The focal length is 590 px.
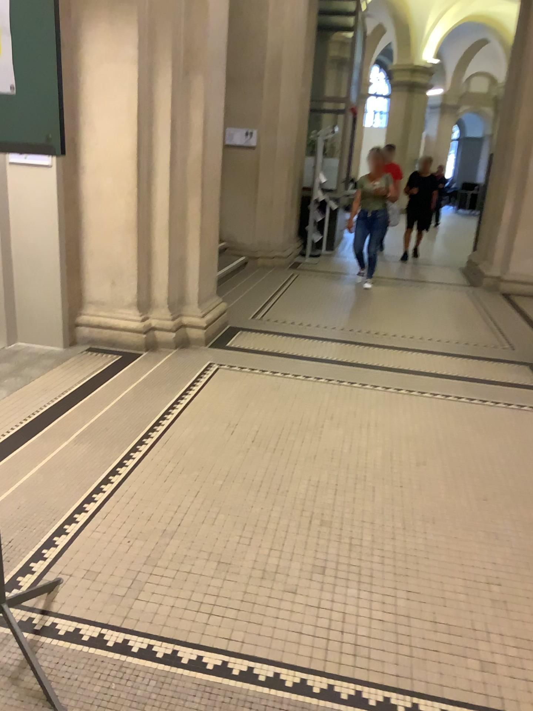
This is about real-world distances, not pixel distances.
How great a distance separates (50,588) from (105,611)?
219 millimetres

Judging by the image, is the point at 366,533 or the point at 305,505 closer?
the point at 366,533

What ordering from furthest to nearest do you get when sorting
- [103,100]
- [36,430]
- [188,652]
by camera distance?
1. [103,100]
2. [36,430]
3. [188,652]

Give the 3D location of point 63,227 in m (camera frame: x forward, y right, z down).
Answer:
(4.25, -1.45, -0.86)

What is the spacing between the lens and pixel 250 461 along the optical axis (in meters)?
2.97

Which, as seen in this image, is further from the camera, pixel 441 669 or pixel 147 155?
pixel 147 155

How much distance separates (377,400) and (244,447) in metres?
1.17

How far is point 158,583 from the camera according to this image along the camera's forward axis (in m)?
2.08

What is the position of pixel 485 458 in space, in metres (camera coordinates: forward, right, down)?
(3.18, 1.19, 0.60)

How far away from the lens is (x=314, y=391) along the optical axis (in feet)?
13.0

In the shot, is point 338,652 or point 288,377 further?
point 288,377

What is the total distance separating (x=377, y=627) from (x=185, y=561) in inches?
28.6

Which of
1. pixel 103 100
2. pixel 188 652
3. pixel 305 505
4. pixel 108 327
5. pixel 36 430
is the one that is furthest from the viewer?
pixel 108 327

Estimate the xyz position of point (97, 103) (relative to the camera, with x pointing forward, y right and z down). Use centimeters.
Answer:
(406, -116, -168)

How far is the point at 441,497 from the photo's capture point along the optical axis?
2762mm

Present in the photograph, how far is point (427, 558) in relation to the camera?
231 centimetres

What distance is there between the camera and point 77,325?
451cm

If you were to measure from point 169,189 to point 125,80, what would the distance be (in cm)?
77

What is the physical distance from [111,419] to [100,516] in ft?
3.14

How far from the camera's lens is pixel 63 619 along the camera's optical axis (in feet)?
6.19

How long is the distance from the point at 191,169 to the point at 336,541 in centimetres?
309

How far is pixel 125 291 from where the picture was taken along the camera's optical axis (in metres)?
4.50

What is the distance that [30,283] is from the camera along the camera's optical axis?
4.28 m
